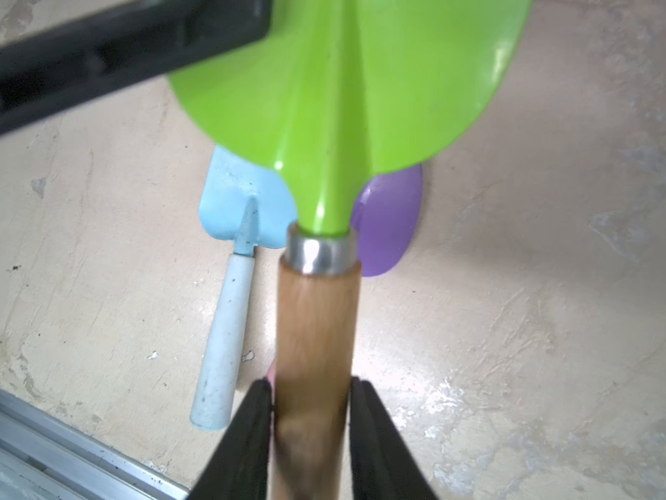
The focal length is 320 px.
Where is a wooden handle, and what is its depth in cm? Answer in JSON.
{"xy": [316, 301], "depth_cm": 7.8}
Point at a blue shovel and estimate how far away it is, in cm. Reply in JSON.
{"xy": [246, 207], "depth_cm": 23.1}
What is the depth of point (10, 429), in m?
0.297
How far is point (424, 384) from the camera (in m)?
0.207
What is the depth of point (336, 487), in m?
0.088
